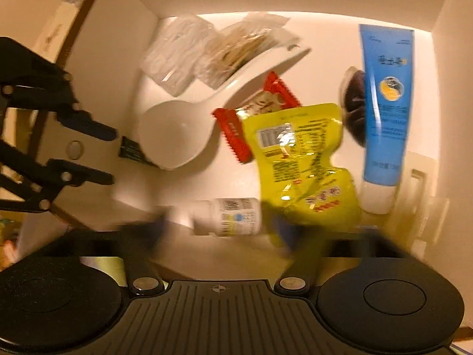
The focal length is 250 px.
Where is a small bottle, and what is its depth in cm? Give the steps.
Location: (236, 216)
Opposite edges: (191, 219), (261, 215)
Size in the image = √((261 - 191)² + (219 - 215)²) = 70 px
Physical size ≈ 4.0 cm
Depth = focal length · physical size / size in the image = 250 · 4.0 / 70 = 14.3 cm
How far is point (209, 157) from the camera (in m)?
0.232
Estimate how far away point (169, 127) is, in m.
0.232
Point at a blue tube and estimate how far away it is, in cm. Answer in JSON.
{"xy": [387, 48], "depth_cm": 14.1}
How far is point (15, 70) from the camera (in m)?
0.131
